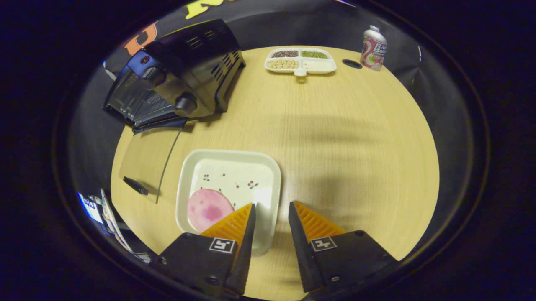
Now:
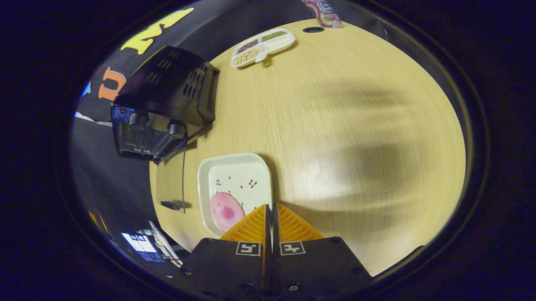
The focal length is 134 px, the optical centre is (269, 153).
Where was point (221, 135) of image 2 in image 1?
[229, 130]
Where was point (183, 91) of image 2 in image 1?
[213, 69]
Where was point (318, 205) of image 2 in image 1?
hidden
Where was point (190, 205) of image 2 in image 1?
[162, 195]
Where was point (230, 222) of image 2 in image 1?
[213, 222]
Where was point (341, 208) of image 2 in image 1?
hidden
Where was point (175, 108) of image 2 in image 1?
[196, 80]
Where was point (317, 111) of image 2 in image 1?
[337, 142]
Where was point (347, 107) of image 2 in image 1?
[361, 146]
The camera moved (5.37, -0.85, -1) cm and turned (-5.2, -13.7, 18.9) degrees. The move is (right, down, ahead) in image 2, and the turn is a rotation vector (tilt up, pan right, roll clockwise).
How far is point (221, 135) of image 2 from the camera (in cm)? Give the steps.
In image 1: (229, 130)
Lens distortion: small
With the camera's turn undone = (229, 130) rotated by (5.2, 13.7, -18.9) degrees = (254, 128)
Shift in x = 254 - 221 = 33 px
Pixels from centre = 254 - 269 = -15 px
Depth = (focal length * move right - pixels from centre * move ahead) / shift = (134 * 5.37 - (-15) * (-1)) / 33 = (719.58 - 15) / 33 = 704.58 / 33 = 21.4 cm
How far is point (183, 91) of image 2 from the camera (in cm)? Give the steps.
In image 1: (213, 69)
Lens distortion: too large to triangulate
Depth by eye: about 17.4 cm
